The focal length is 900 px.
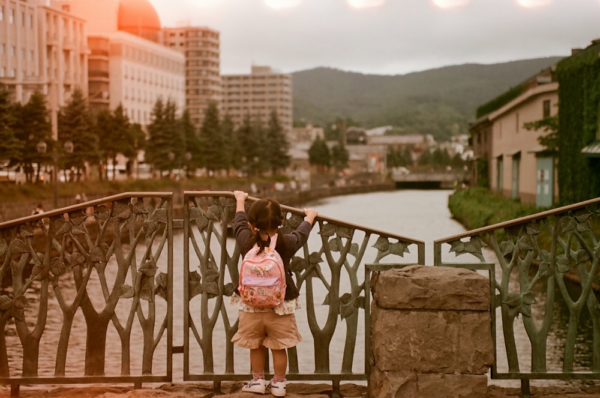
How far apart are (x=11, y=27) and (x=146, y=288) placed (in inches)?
2419

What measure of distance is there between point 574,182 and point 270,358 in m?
18.9

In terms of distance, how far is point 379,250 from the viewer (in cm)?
574

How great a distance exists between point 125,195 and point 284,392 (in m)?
1.62

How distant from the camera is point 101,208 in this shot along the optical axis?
577 cm

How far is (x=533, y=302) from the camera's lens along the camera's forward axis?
5.71 meters

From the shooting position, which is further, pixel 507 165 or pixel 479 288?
pixel 507 165

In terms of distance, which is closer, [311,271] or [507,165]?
[311,271]

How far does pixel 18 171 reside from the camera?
1730 inches

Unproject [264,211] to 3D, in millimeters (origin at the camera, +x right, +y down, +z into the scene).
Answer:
(-220, 78, 5527)

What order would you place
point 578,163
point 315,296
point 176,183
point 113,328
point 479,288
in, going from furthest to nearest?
1. point 176,183
2. point 578,163
3. point 315,296
4. point 113,328
5. point 479,288

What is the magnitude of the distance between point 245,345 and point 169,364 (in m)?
0.57

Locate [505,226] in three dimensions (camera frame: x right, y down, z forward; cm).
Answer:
(133, 18, 579)

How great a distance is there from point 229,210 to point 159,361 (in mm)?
9861

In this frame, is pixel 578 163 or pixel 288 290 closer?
pixel 288 290

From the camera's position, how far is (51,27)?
240 ft

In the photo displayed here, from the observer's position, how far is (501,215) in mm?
36781

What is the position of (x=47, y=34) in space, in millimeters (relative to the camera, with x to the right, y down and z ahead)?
(-20426, -13278, 72375)

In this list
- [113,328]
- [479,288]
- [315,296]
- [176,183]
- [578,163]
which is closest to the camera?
[479,288]

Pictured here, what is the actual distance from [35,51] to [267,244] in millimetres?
66197

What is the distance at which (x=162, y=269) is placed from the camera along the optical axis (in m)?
30.6

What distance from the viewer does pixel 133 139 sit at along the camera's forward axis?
2549 inches

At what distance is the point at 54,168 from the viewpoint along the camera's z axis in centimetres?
3659
